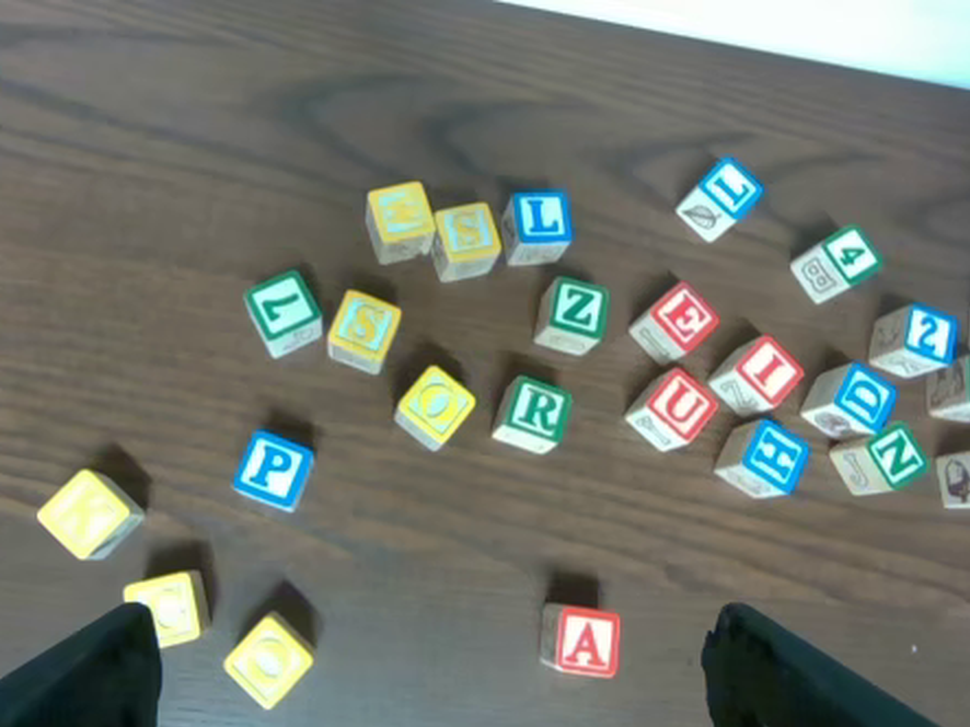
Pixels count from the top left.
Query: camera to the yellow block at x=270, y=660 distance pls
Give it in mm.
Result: 321
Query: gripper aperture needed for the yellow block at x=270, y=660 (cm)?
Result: 3.3
